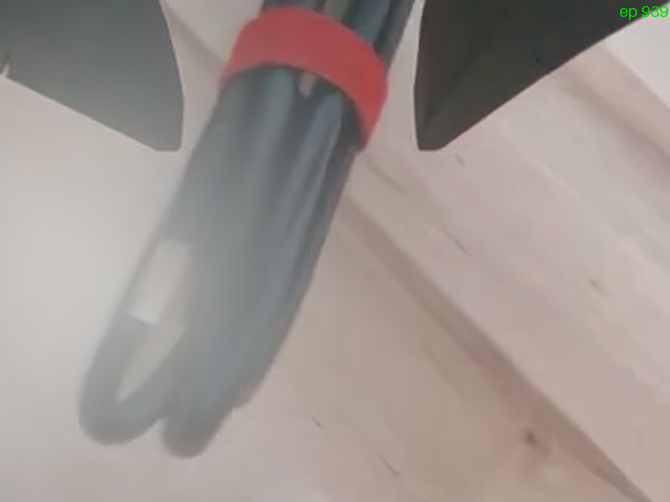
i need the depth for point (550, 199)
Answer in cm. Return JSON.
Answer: {"answer_cm": 14.9}
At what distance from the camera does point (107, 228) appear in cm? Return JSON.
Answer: {"answer_cm": 11.7}
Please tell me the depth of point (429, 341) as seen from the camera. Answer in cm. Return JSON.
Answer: {"answer_cm": 12.8}
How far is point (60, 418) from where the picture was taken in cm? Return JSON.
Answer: {"answer_cm": 10.5}
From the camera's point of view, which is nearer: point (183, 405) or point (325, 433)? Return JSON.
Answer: {"answer": "point (183, 405)"}
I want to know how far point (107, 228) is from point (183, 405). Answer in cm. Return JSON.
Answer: {"answer_cm": 4.0}
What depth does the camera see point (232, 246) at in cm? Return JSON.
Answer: {"answer_cm": 10.0}
